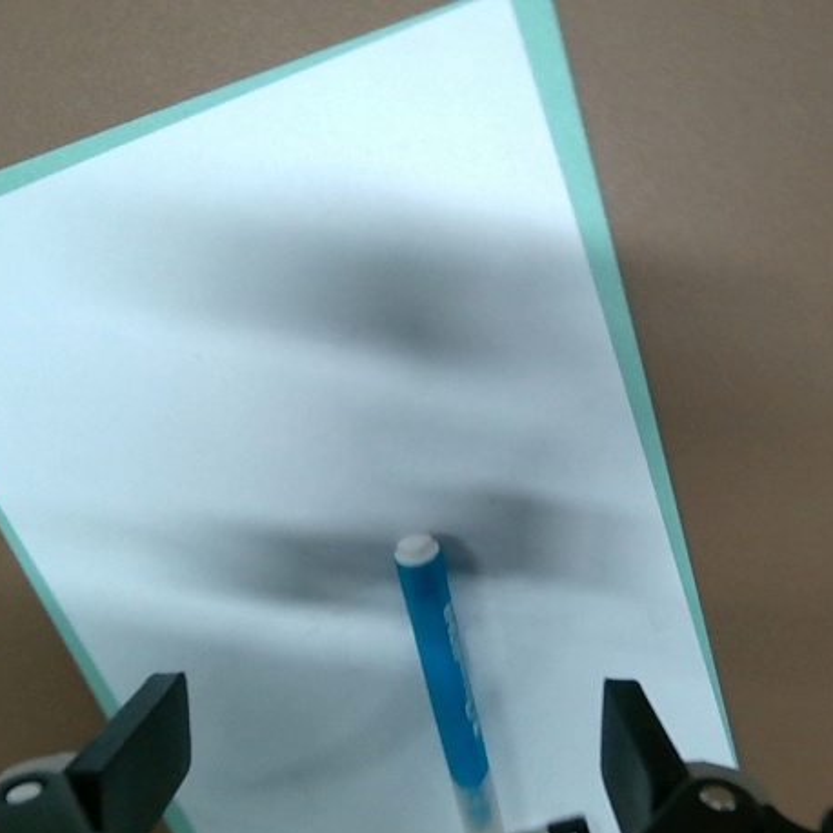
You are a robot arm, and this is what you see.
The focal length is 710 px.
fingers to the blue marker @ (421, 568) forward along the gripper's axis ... 70 mm
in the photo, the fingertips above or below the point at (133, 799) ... above
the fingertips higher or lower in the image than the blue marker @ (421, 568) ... lower
